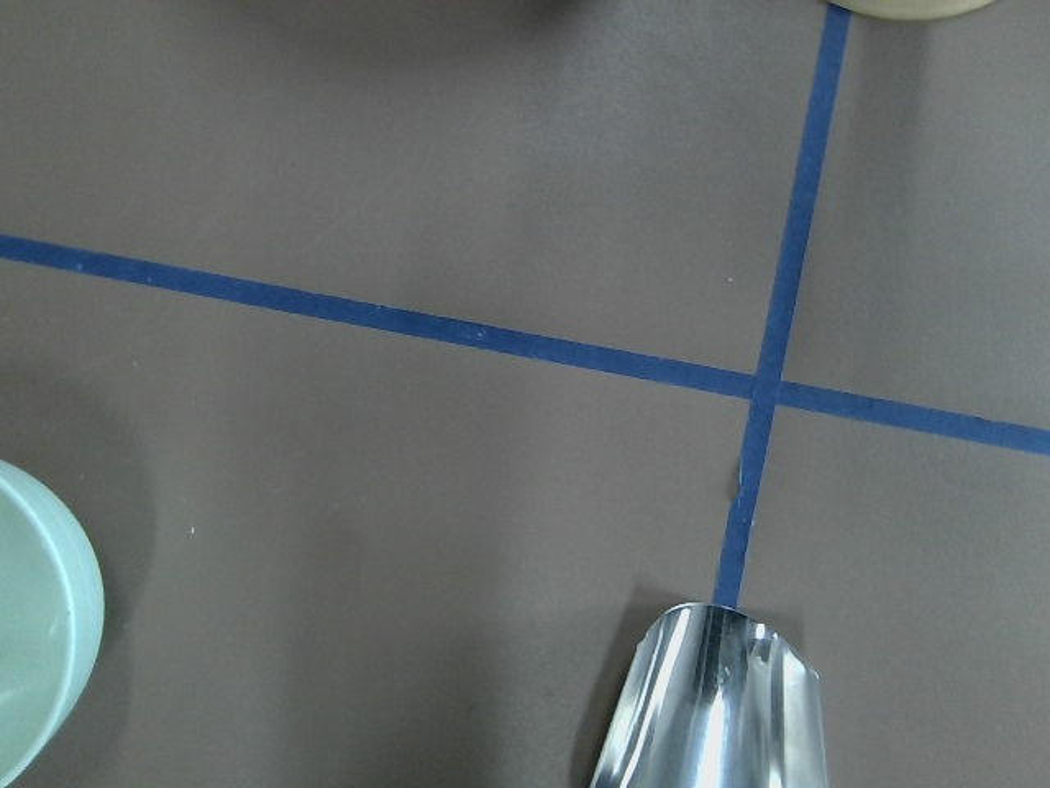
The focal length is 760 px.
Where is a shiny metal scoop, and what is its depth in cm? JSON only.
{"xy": [719, 701], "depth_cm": 28.9}
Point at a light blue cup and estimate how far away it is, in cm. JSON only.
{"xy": [53, 606], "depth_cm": 30.4}
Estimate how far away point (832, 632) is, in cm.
30.6
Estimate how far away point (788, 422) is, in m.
0.31
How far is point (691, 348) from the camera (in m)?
0.31
